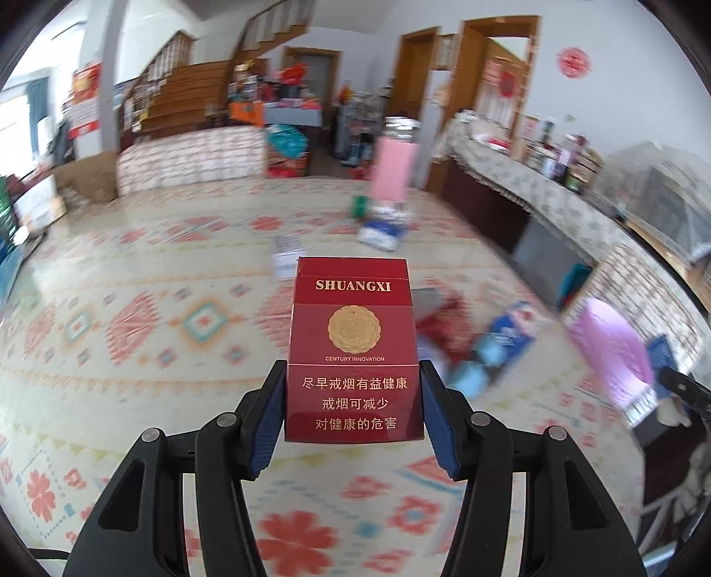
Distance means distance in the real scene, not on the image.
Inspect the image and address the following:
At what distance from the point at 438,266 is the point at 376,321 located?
307 mm

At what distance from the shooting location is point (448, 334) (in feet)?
0.775

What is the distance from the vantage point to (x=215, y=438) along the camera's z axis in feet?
0.204

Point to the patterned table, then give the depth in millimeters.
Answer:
(133, 390), 173 millimeters

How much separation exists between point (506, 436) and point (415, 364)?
0.171ft

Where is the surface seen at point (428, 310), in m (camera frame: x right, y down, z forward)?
(0.080, 0.017, 0.286)

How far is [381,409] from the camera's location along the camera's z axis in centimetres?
10.0

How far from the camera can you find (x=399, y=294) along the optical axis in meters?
0.126

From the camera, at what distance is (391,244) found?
390mm

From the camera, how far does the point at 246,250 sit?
1.159 feet

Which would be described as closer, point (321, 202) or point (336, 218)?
point (336, 218)

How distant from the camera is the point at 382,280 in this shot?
0.128 m

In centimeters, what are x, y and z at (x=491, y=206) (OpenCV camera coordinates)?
(78.8, -51.4, 137.5)

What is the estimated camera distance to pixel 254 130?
575 millimetres

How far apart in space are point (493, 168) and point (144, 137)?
3761mm

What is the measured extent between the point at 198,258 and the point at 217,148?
0.414m

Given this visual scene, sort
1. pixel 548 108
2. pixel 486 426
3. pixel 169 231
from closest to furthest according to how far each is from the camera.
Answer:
pixel 486 426
pixel 169 231
pixel 548 108

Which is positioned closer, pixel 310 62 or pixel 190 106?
pixel 190 106
